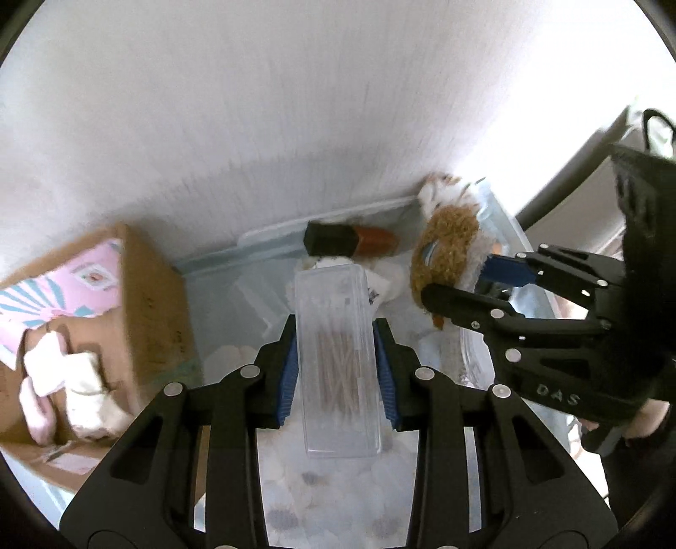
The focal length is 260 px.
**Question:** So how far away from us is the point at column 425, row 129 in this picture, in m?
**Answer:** Estimated at 0.18 m.

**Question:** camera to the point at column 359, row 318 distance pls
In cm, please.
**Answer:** That's 11 cm.

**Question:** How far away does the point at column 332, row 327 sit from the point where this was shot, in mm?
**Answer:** It's about 110 mm away.

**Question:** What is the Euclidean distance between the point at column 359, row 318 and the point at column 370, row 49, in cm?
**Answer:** ~14 cm

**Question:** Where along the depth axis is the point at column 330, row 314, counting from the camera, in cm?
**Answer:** It's roughly 11 cm from the lens.

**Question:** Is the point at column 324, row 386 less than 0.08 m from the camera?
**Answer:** No.

